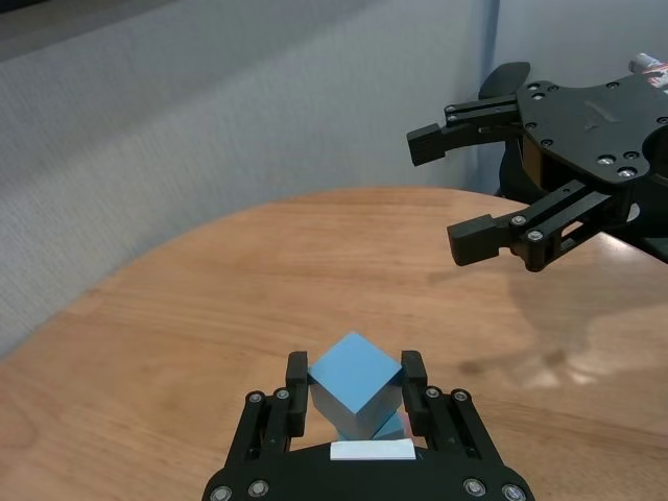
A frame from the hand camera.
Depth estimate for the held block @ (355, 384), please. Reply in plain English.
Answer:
Looks like 15.9 cm.
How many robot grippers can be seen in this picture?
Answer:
Two
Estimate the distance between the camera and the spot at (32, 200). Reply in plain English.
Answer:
That's 36.8 cm.
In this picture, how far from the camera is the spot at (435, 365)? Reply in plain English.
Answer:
The depth is 27.2 cm.
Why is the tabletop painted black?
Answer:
It isn't black; it's brown wood.
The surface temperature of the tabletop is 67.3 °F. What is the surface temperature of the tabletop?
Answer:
67.3 °F
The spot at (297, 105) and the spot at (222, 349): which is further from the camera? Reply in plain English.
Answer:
The spot at (297, 105), it's more distant.
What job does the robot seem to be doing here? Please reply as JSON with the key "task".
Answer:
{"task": "picking up or stacking blocks"}
